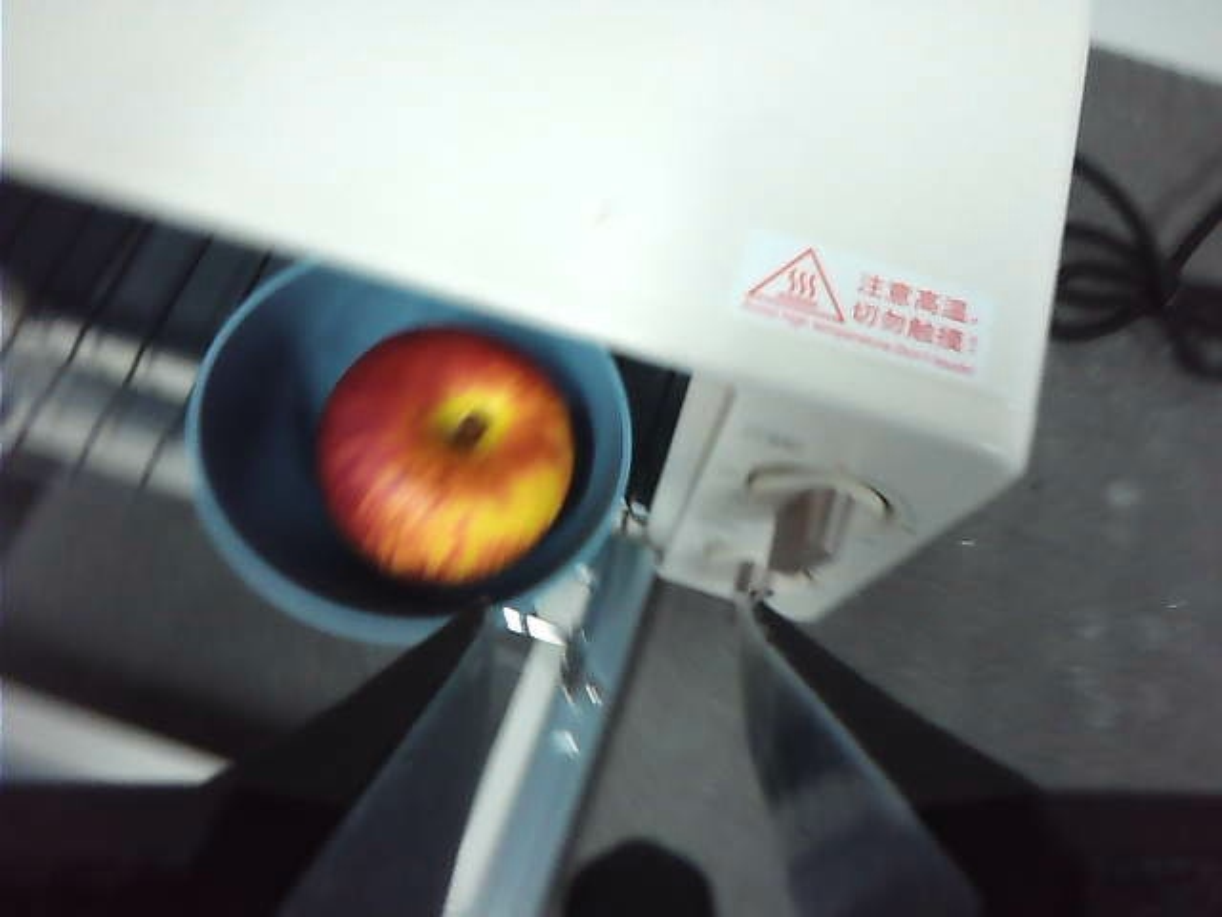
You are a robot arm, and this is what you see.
A grasp on the apple requires a jaw opening of about 69 mm.
The 3D distance between the blue bowl at (277, 358) and the apple at (447, 447) comes to 69 mm.
